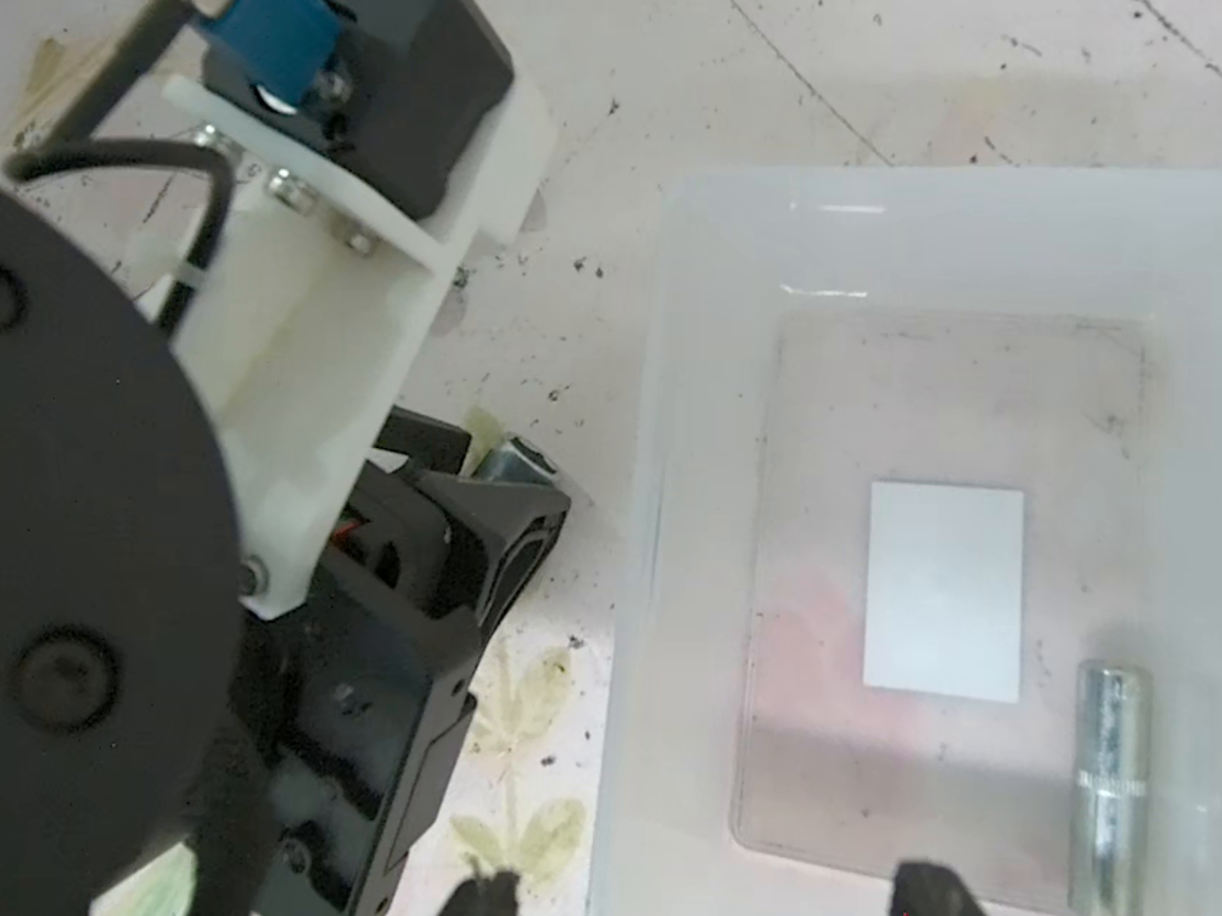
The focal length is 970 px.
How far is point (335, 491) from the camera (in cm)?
14.9
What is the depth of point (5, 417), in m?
0.067
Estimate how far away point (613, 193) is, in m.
0.270
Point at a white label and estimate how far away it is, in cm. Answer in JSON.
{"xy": [945, 589], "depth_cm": 23.0}
